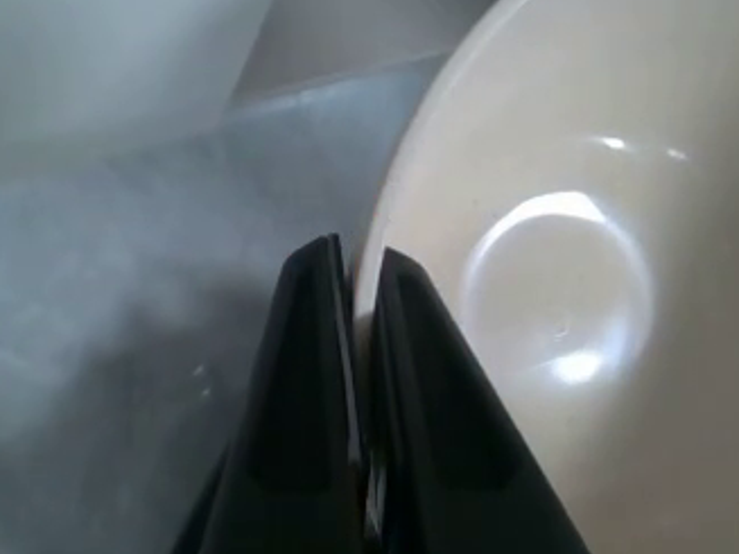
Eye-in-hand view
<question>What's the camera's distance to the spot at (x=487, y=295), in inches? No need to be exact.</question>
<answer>I'd say 6 in.</answer>
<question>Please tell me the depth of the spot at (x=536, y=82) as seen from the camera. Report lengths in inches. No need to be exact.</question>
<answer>5 in or so.</answer>
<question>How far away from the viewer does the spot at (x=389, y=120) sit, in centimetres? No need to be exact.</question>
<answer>I'd say 85 cm.</answer>
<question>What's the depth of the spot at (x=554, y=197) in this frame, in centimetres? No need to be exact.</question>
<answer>About 16 cm.</answer>
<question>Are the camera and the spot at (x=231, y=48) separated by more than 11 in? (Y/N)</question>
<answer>Y</answer>
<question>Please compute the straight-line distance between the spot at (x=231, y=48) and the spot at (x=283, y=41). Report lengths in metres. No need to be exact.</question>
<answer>approx 0.18 m</answer>
